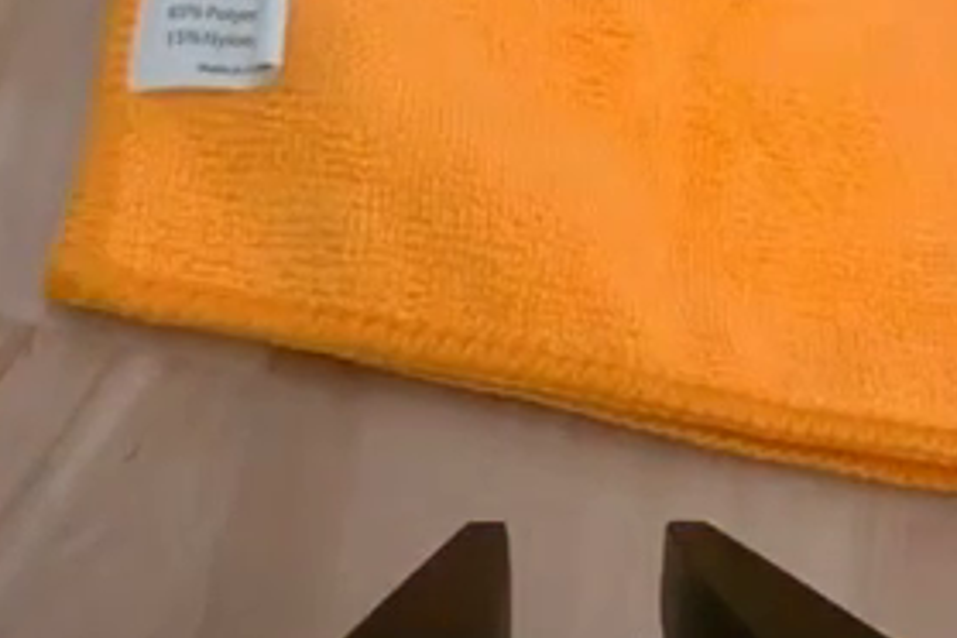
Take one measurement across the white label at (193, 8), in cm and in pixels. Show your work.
Actual size ≈ 2.1 cm
Endpoints: (138, 8), (286, 8)
Apparent size = 286 - 138 = 148 px
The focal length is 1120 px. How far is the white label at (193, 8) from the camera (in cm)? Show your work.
Distance = focal length * actual size / apparent size = 1120 * 2.1 / 148 = 15.9 cm
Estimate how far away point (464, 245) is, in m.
0.159
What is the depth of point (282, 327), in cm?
15.4
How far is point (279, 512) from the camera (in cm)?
15.3
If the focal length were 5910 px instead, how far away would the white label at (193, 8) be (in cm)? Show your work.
Distance = focal length * actual size / apparent size = 5910 * 2.1 / 148 = 83.9 cm
